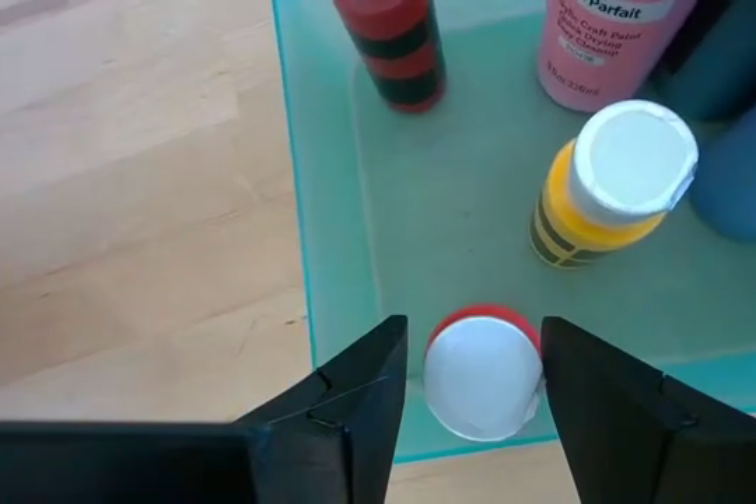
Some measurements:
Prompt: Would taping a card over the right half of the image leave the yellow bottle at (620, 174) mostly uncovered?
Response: no

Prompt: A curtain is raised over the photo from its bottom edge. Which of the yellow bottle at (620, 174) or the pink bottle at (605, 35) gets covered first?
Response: the yellow bottle

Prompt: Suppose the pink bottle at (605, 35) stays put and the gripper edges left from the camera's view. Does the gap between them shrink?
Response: no

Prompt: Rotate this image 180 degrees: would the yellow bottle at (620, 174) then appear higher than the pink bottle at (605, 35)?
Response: yes

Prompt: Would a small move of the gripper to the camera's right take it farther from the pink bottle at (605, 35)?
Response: no

